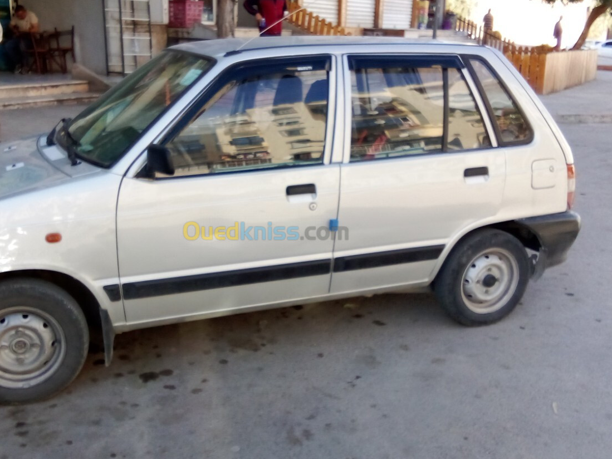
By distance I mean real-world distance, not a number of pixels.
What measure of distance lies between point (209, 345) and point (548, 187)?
7.64 feet

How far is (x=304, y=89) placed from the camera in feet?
12.5

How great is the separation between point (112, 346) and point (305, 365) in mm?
1094

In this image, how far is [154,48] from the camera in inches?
564

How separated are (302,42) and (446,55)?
0.86 metres

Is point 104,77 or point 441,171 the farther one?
point 104,77

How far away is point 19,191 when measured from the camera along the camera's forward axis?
3.23 meters

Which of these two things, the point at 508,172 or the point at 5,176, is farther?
the point at 508,172

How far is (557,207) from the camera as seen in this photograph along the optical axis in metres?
4.50

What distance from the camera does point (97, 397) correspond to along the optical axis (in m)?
3.54

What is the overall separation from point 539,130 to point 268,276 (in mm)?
1970

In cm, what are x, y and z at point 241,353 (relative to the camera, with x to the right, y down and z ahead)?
(-38, 73, 408)

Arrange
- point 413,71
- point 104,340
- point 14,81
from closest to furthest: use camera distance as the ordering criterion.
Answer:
1. point 104,340
2. point 413,71
3. point 14,81

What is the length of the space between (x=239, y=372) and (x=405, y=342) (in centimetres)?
110

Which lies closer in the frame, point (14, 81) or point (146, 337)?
point (146, 337)

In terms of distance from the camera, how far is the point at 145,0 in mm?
13963

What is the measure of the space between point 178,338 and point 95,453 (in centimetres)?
121

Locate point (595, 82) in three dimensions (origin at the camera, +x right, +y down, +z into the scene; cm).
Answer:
(915, -465, 2251)

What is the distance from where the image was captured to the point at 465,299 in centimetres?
445

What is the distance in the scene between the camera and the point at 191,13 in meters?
14.1

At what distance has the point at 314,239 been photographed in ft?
12.4

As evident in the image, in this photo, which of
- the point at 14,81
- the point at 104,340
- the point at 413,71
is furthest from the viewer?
the point at 14,81

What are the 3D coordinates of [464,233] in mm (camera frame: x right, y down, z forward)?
(948, 22, 4226)
